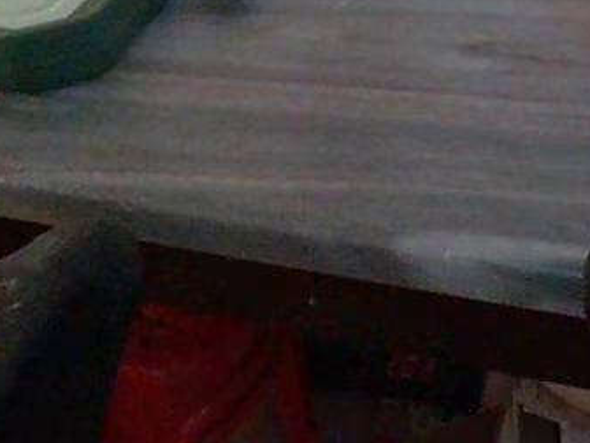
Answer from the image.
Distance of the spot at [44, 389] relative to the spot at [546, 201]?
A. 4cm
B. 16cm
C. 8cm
B. 16cm
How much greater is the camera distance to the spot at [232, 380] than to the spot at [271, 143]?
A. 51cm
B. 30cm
B. 30cm
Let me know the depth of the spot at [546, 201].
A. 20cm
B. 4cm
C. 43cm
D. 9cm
A. 20cm
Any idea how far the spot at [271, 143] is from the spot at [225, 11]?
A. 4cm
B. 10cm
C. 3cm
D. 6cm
B. 10cm
